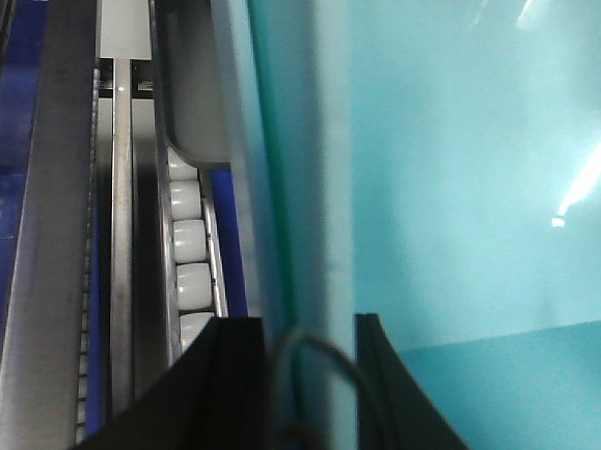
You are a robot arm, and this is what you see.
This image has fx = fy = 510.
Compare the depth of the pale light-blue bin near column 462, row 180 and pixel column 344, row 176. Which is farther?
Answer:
the pale light-blue bin near column 462, row 180
